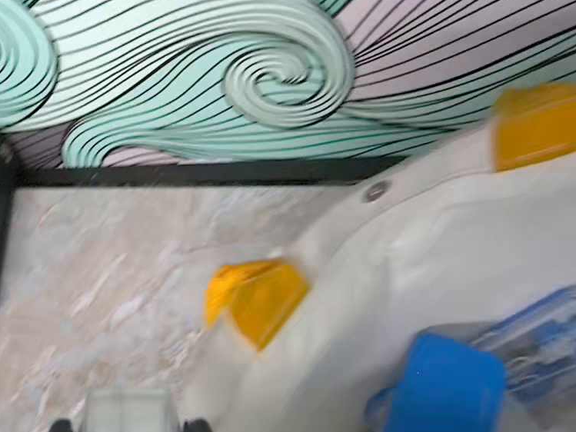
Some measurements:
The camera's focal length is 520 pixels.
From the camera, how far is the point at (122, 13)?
41.1 cm

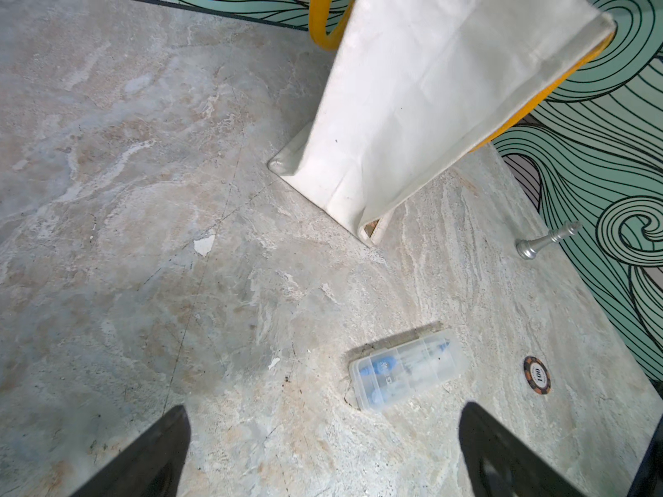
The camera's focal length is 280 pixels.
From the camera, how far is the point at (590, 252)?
53.3 cm

